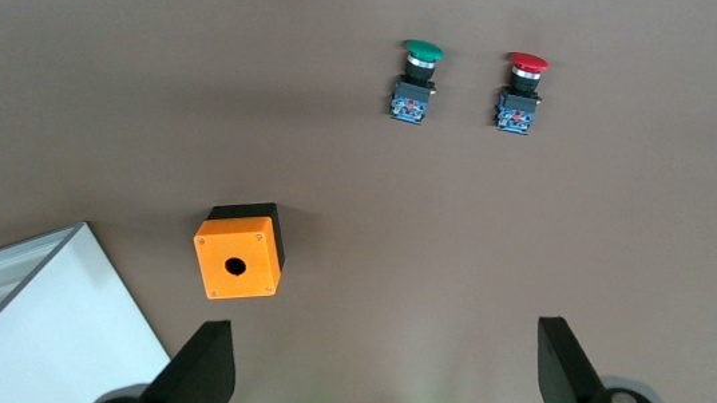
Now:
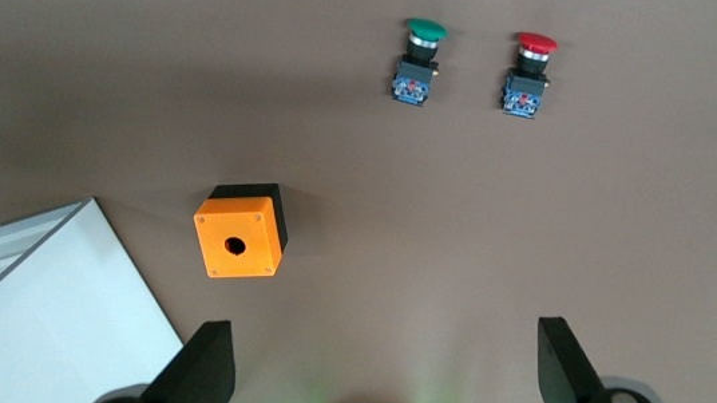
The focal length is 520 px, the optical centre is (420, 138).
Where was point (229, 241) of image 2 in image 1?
[229, 262]
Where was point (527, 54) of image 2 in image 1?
[520, 73]
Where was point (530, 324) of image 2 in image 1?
[525, 334]
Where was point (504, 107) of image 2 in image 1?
[499, 124]
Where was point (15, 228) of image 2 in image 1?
[5, 255]
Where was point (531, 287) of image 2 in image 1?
[525, 298]
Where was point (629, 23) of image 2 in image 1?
[614, 43]
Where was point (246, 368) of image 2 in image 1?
[241, 391]
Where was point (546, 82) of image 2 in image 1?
[538, 99]
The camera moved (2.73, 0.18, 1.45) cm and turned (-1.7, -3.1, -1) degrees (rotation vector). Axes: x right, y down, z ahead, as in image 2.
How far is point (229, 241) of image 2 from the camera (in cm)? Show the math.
In image 1: (229, 262)
Lens distortion: small
Corrected for the turn = (229, 262) rotated by (1.7, 3.1, 1) degrees = (260, 241)
Parallax in x = 260 - 229 = 31 px
Pixels from centre = 260 - 420 = -160 px
Depth = (focal length * move right - pixels from centre * move ahead) / parallax = (520 * 2.73 - (-160) * 1.45) / 31 = (1419.6 - (-232)) / 31 = 1651.6 / 31 = 53.3 cm
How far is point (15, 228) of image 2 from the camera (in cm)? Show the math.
In image 1: (5, 255)
Lens distortion: small
Corrected for the turn = (5, 255) rotated by (1.7, 3.1, 1) degrees = (50, 228)
Parallax in x = 50 - 15 = 35 px
Pixels from centre = 50 - 420 = -370 px
Depth = (focal length * move right - pixels from centre * move ahead) / parallax = (520 * 2.73 - (-370) * 1.45) / 35 = (1419.6 - (-536.5)) / 35 = 1956.1 / 35 = 55.9 cm
